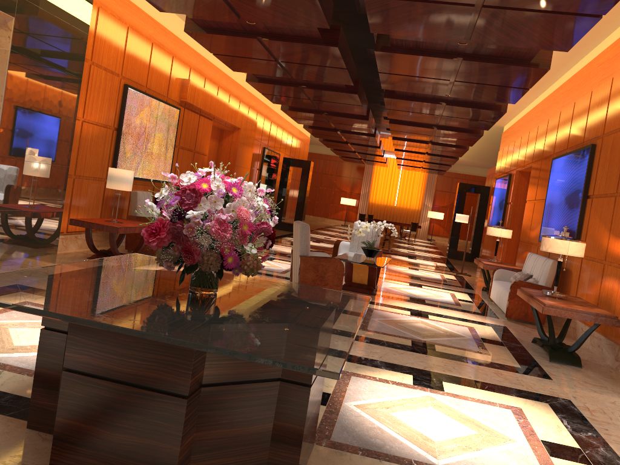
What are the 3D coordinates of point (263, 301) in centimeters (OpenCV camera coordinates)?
(-23, 45, 268)

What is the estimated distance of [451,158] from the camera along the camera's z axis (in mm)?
17970

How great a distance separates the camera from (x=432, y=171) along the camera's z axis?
79.5 ft

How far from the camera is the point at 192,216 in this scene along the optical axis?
2.41 metres

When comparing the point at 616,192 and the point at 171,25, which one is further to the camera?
the point at 171,25

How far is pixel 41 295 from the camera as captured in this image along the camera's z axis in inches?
84.2

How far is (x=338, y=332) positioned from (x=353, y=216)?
89.9 ft

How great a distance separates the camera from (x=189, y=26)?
7379 mm

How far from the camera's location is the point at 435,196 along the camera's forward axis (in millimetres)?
28789

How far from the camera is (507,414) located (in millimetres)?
3762

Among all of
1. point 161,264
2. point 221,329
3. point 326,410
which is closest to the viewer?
point 221,329

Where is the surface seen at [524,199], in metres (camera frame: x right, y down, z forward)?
(4.98, -0.27, 12.44)

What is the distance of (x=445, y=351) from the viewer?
527 centimetres

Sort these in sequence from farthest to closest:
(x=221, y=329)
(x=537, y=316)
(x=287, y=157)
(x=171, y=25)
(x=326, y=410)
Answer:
(x=287, y=157), (x=171, y=25), (x=537, y=316), (x=326, y=410), (x=221, y=329)

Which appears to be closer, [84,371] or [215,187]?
[84,371]

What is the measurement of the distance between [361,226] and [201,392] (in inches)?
312

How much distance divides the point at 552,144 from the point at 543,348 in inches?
186

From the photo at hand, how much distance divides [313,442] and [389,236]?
2183cm

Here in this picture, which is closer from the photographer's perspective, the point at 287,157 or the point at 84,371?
the point at 84,371

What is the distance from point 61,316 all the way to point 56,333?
0.71 meters

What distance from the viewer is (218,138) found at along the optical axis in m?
13.6

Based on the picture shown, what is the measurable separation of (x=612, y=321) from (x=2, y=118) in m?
6.71

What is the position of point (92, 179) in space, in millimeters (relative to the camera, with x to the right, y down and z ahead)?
(-3212, -466, 7940)
